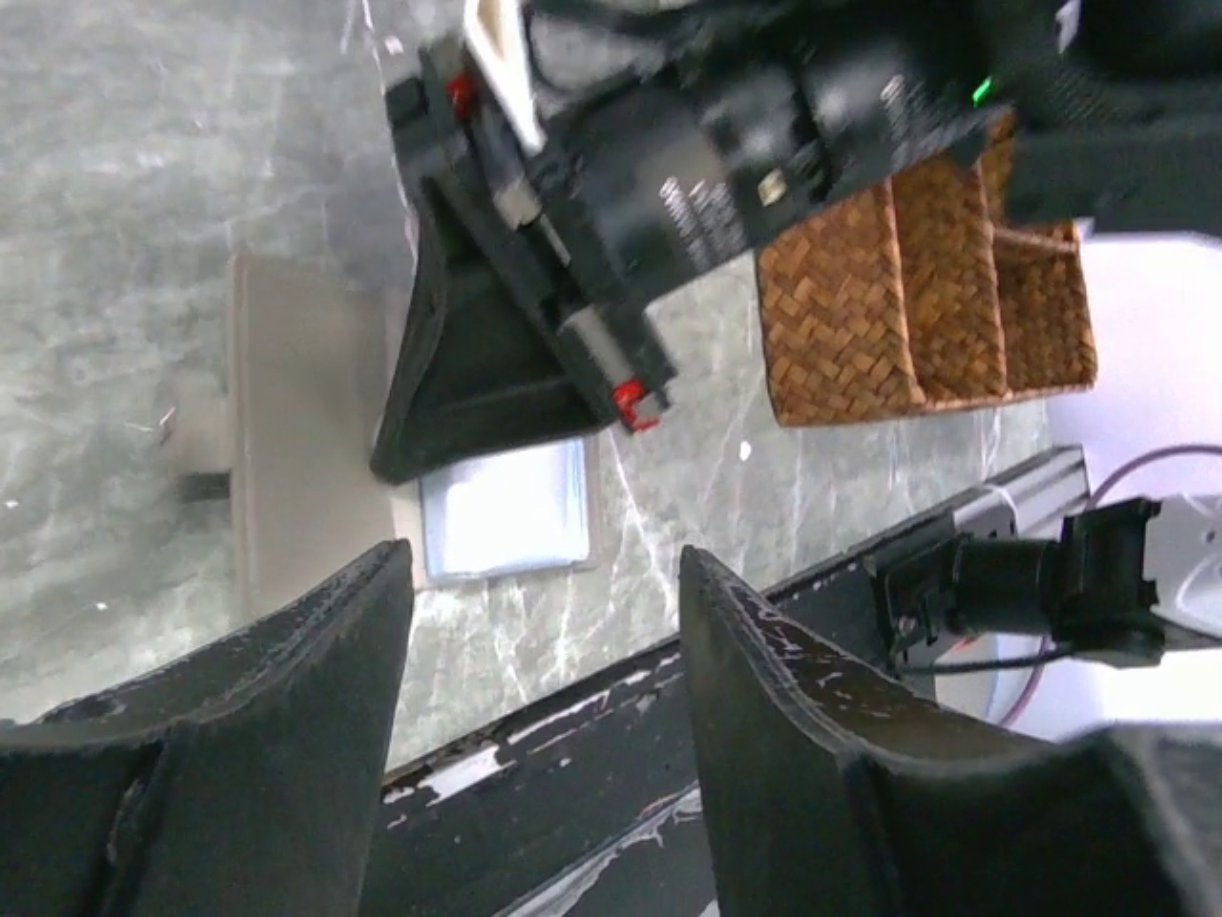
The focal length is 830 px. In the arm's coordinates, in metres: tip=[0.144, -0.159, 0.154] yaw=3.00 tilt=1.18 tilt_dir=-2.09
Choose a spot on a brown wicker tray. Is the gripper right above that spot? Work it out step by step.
Brown wicker tray: pixel (927, 316)
Spot straight below the gripper: (278, 565)
Gap right in the picture ≈ 0.363 m
Gap up in the picture ≈ 0.154 m
Picture right, in the arm's axes = (cos(yaw), sin(yaw)) = (cos(3.00), sin(3.00)) = (-0.990, 0.141)
Picture up, in the arm's axes = (-sin(yaw), cos(yaw)) = (-0.141, -0.990)
Move = gap right × picture right + gap up × picture up = 0.363 × (-0.990, 0.141) + 0.154 × (-0.141, -0.990) = (-0.381, -0.101) m
Target = tip + move = (0.144, -0.159) + (-0.381, -0.101) = (-0.237, -0.260) m
Distance to move = √((-0.381)² + (-0.101)²) = 0.394 m
Lined up (within 0.02 m)? 0.394 ≥ 0.02, so no
